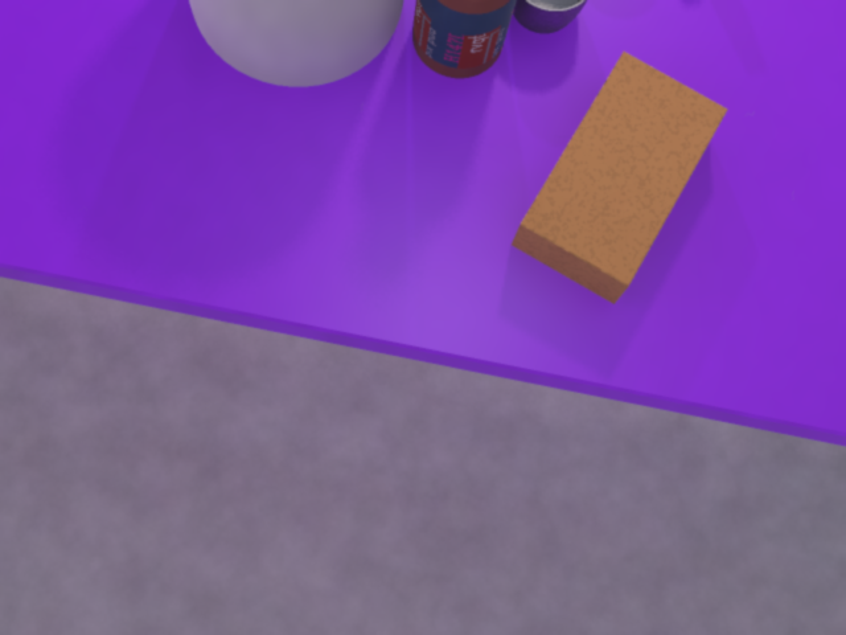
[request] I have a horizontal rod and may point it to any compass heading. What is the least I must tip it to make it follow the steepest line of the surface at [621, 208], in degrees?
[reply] approx. 0°
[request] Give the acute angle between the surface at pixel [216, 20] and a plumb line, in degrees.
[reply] approx. 2°
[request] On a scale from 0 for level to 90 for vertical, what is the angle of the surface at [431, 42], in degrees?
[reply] approx. 90°
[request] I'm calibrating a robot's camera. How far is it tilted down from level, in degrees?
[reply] approx. 74°
